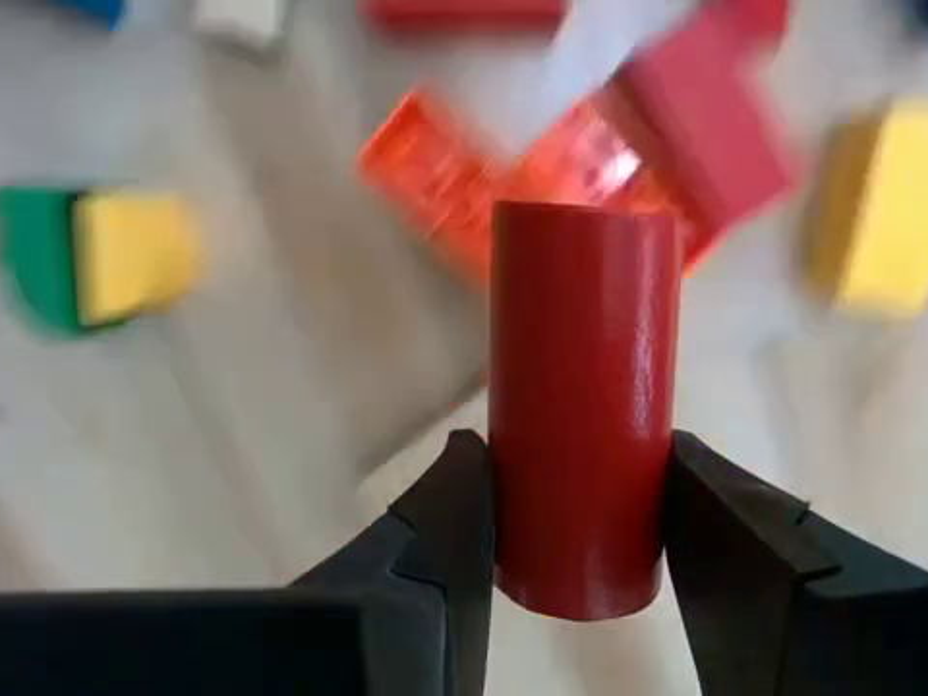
longest dimension the red block at (x=584, y=260)
Give it in cm.
6.3 centimeters
How wide is the red block at (x=584, y=260) from the gripper's point of view in cm?
2.8 centimeters
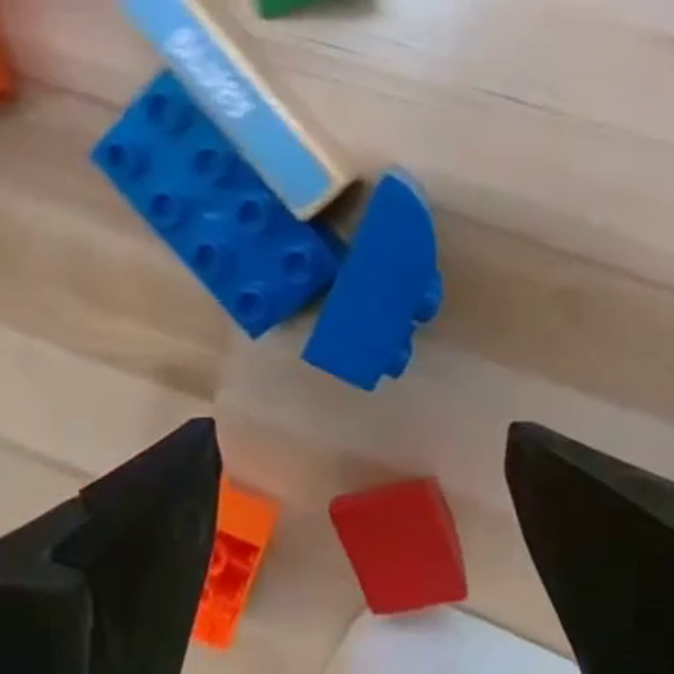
longest dimension the blue studded plastic brick at (x=255, y=253)
Give it in cm.
6.4 centimeters
How wide is the small red block at (x=392, y=521) from the gripper's point of view in cm?
3.1 centimeters
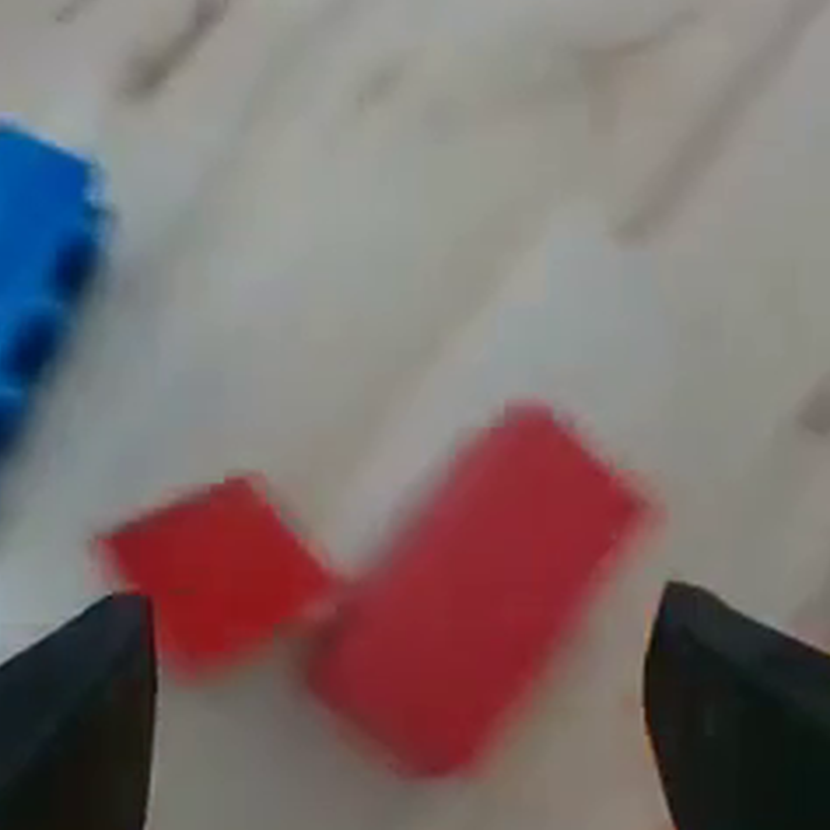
longest dimension the smooth red block at (x=471, y=600)
Give it in cm.
6.2 centimeters
How wide is the smooth red block at (x=471, y=600) from the gripper's point of view in cm?
3.3 centimeters
